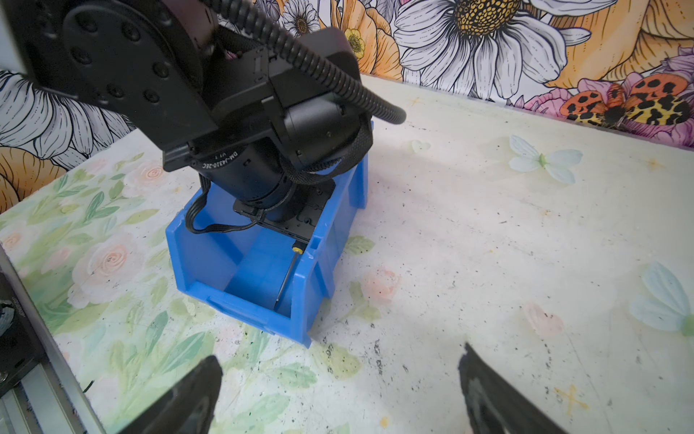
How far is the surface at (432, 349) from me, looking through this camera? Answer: Somewhere near 25.6 centimeters.
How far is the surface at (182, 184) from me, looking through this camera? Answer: Somewhere near 43.8 centimeters.
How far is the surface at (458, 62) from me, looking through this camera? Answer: Somewhere near 49.4 centimeters.
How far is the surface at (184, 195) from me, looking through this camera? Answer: Somewhere near 42.2 centimeters.
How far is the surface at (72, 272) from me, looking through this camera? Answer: Somewhere near 35.6 centimeters.
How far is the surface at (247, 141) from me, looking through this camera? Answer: Somewhere near 15.3 centimeters.
